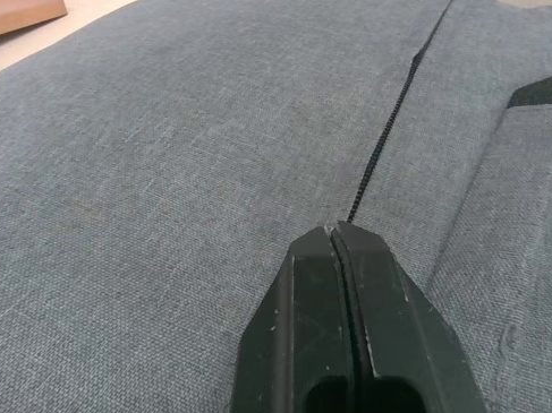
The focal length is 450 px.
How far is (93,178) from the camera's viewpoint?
4.67 inches

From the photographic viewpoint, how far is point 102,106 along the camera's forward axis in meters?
0.142

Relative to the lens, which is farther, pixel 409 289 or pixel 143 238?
pixel 143 238

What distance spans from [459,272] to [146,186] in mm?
77

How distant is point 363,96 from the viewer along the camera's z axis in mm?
133

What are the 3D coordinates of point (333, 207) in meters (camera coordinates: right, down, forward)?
(0.014, 0.000, 0.107)

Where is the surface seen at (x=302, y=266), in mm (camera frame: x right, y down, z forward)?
(4, 10, 74)

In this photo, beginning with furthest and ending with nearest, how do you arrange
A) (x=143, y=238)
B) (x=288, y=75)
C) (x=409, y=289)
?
(x=288, y=75) > (x=143, y=238) > (x=409, y=289)

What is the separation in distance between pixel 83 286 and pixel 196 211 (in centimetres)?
3.0

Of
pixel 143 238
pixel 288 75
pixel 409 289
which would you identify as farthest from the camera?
pixel 288 75

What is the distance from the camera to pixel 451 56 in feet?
0.502

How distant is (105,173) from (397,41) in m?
0.109

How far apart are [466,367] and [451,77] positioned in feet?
0.356

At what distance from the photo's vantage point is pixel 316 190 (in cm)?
11.1

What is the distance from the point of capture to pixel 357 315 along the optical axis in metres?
0.065

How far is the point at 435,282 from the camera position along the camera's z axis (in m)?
0.091

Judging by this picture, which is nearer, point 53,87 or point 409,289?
point 409,289

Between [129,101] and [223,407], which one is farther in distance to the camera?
[129,101]

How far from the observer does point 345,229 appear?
0.288ft

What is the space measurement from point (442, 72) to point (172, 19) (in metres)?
0.118

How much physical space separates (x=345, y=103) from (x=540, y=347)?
82 mm

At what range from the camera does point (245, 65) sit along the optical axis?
15.0 cm

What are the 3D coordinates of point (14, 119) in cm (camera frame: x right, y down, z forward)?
(-8.5, -2.8, 14.6)
